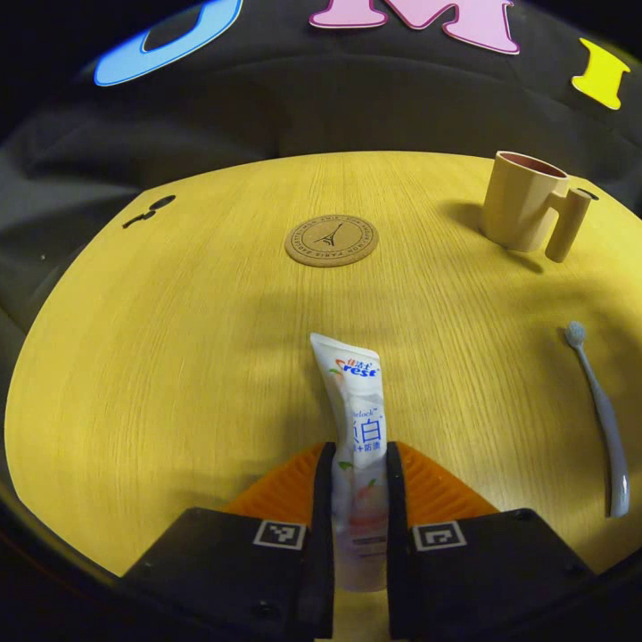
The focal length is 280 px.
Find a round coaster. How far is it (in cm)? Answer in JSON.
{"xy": [331, 242], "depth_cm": 26.1}
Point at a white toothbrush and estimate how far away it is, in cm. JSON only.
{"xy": [576, 333], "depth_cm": 18.6}
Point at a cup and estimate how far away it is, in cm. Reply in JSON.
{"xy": [529, 184], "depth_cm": 18.7}
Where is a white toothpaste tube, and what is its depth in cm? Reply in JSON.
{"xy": [350, 364], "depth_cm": 14.3}
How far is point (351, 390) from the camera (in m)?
0.136
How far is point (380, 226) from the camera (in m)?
0.277
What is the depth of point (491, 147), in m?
0.405
